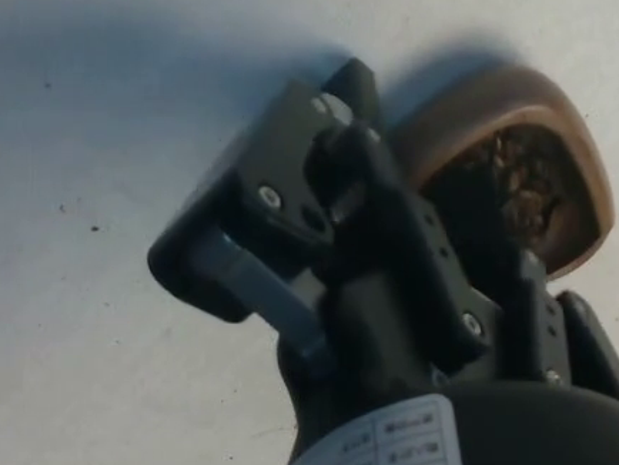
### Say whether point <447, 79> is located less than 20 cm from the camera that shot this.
No.

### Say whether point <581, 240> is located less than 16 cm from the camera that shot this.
No.

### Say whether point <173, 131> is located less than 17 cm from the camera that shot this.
No.

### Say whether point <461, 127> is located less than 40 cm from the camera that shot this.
Yes.

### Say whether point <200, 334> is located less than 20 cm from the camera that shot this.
No.

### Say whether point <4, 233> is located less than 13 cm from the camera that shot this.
No.

